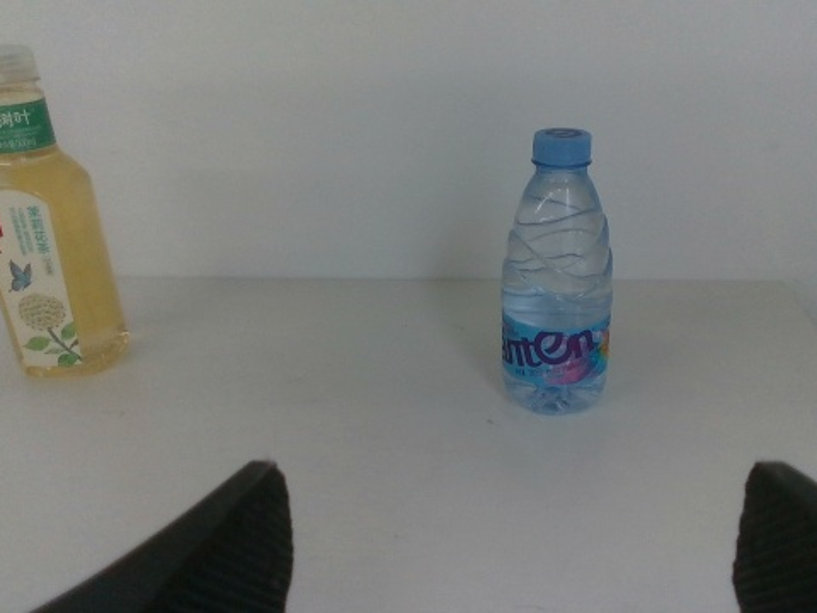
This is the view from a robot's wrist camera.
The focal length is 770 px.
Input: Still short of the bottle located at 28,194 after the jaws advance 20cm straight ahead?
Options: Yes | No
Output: Yes
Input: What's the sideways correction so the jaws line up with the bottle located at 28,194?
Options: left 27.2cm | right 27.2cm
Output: left 27.2cm
